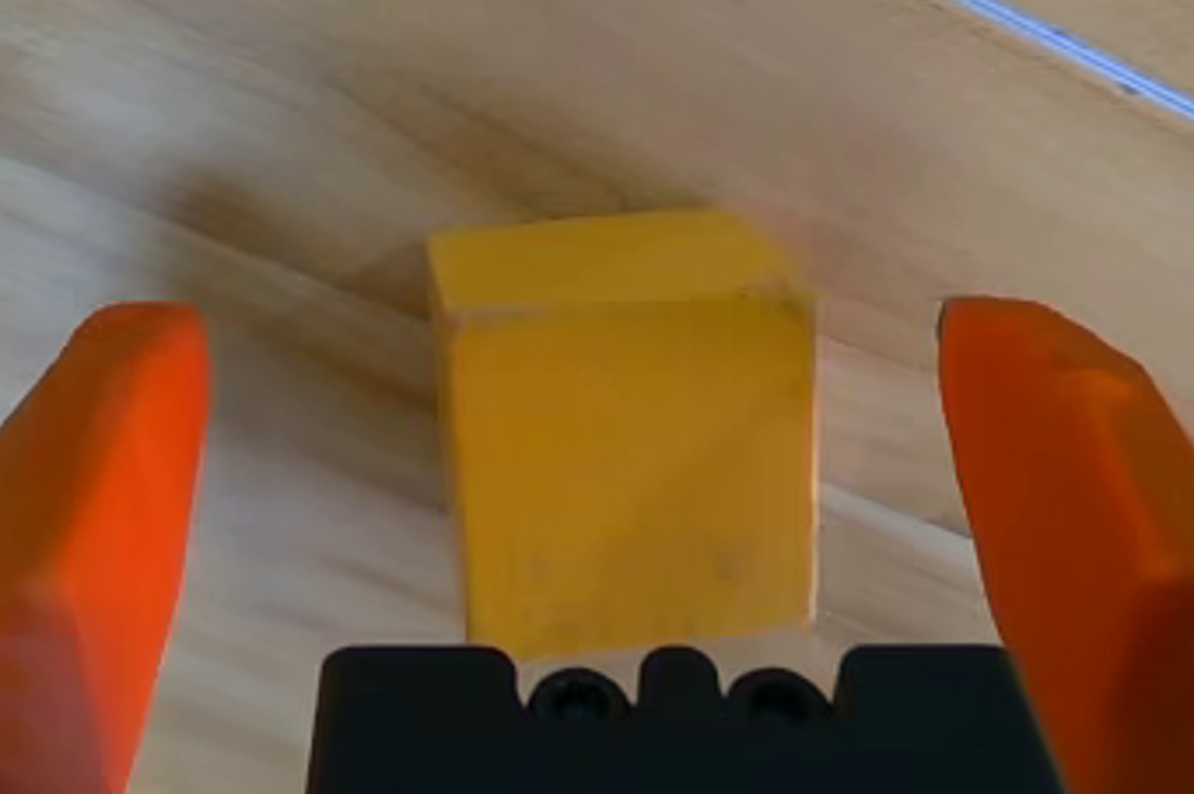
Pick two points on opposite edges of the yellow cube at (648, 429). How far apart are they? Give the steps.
Actual size ~ 3.9 cm
Edge pixels: (445, 445), (815, 417)
Size in the image = sqrt((815 - 445)**2 + (445 - 417)**2) = 371 px
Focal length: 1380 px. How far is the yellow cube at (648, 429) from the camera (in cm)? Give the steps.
Depth = focal length * actual size / size in the image = 1380 * 3.9 / 371 = 14.5 cm
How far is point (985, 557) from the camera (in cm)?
14.1
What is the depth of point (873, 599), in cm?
19.6
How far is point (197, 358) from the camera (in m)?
0.14
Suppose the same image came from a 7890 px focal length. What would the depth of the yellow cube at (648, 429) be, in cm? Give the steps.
Depth = focal length * actual size / size in the image = 7890 * 3.9 / 371 = 82.9 cm
